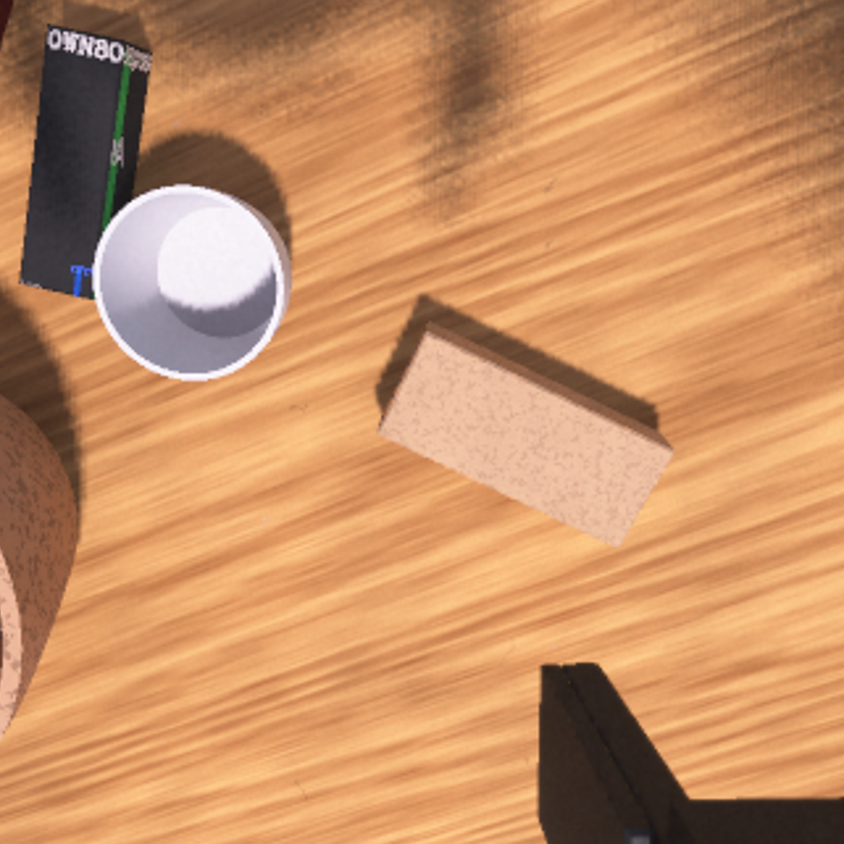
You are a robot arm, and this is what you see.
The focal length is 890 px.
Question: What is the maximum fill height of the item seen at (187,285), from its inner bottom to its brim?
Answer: 0.033 metres

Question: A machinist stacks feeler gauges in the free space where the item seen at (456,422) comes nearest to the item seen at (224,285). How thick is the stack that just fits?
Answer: 0.036 metres

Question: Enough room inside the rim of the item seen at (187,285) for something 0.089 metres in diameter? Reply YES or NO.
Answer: NO

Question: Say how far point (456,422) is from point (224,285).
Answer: 0.078 metres

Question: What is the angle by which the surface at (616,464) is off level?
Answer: 0°

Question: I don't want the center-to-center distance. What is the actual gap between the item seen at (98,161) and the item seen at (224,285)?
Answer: 0.005 metres

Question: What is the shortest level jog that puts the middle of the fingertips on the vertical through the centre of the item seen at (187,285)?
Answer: 0.055 metres

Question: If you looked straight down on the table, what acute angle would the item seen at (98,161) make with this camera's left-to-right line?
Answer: 77°

